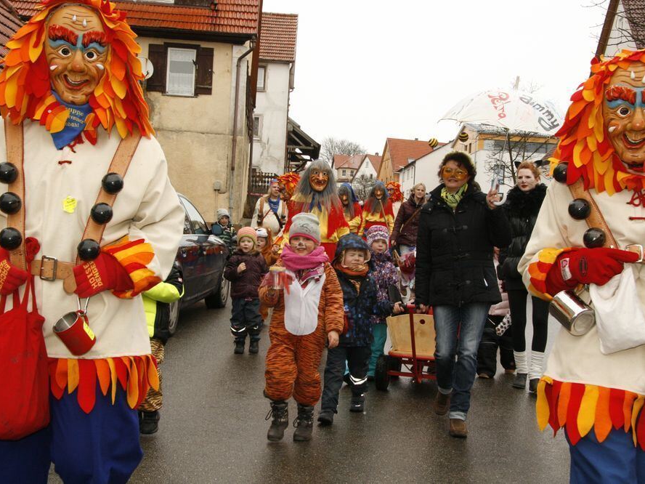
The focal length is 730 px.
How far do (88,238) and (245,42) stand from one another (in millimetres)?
19945

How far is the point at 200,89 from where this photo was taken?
21817 millimetres

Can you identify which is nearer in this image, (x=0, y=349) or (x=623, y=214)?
(x=0, y=349)

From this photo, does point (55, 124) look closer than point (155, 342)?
Yes

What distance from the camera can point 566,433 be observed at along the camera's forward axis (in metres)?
3.06

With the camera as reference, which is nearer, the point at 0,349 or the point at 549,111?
the point at 0,349

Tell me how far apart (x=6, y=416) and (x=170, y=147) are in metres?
19.9

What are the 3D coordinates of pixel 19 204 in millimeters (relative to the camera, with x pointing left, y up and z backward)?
(1175, 145, -2828)

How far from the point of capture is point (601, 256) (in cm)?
300

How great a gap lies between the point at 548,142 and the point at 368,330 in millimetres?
34721

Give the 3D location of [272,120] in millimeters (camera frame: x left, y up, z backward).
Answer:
(2846, 6958, -41813)

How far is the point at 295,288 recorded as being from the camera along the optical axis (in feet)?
16.8

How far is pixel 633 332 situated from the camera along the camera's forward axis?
9.45 feet

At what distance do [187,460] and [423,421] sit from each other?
79.9 inches

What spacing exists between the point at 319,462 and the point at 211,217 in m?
18.0

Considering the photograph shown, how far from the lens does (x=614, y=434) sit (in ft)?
9.62

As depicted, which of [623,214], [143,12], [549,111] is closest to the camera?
[623,214]

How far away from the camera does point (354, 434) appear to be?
5359mm

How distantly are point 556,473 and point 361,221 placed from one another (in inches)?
202

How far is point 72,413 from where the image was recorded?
111 inches

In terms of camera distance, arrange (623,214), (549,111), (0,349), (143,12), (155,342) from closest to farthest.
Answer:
(0,349) → (623,214) → (155,342) → (549,111) → (143,12)

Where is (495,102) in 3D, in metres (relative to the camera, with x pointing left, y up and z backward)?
(-1.40, 1.13, -5.95)

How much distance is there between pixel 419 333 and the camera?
667 centimetres
